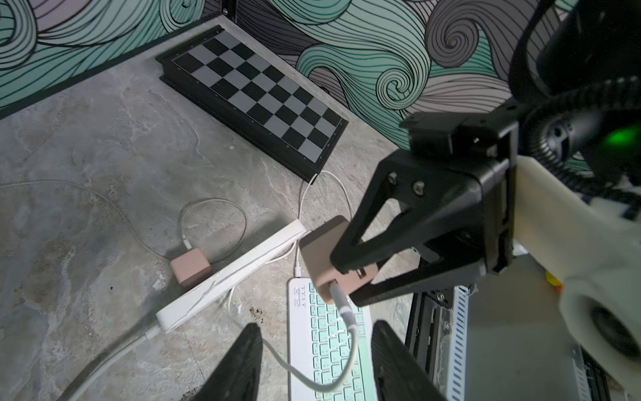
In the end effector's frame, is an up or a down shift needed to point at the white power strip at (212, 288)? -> Down.
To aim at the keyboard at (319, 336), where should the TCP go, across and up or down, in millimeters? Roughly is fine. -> 5 mm to the right, then 244 mm down.
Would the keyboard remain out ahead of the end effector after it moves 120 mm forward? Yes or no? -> Yes.
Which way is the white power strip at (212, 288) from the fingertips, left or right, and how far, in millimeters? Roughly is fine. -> 138 mm to the left.
